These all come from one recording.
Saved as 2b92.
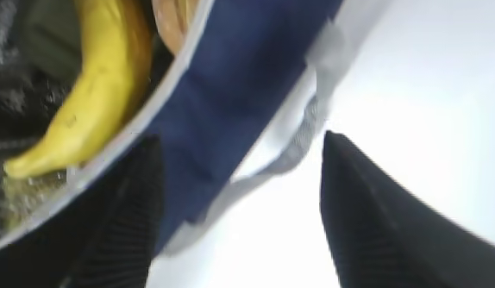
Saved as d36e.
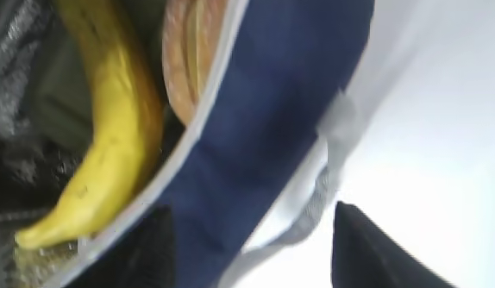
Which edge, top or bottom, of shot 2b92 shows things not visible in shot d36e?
bottom
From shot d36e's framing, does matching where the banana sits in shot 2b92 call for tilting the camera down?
yes
